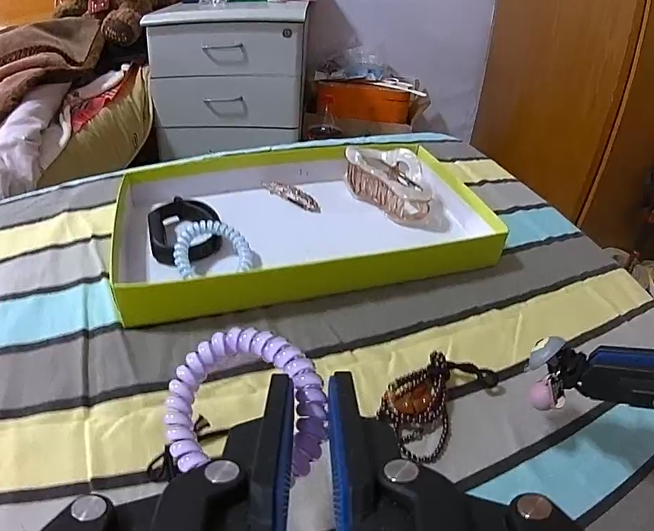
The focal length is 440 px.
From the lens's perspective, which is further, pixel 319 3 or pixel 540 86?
pixel 319 3

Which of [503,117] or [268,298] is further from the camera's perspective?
[503,117]

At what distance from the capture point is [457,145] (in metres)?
0.506

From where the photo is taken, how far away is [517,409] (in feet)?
0.741

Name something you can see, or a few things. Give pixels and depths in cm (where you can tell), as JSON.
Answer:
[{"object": "lime green tray", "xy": [308, 276], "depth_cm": 26.6}, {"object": "black band", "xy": [174, 219]}, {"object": "striped cloth", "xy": [47, 424], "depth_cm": 18.7}, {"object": "purple spiral hair tie", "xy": [209, 396]}, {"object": "beaded bracelet", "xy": [418, 403]}, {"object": "small clip", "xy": [294, 196], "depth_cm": 36.8}]

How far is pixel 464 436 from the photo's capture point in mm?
212

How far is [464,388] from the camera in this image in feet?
0.774

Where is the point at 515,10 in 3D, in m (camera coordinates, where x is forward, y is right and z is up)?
(1.042, 0.564, 0.756)

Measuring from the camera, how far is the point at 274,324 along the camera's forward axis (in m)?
0.263

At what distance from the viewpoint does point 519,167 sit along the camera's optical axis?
1.086m

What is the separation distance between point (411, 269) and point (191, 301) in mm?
146

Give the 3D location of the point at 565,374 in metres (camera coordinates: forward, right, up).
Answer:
(0.175, 0.111, -0.049)

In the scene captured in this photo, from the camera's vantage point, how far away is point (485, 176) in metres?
0.446

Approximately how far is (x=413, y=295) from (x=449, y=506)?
0.228 meters

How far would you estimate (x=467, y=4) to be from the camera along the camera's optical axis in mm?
1237

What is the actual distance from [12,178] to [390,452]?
684 millimetres

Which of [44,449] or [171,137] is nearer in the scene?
[44,449]

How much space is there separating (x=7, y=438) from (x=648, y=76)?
0.980m
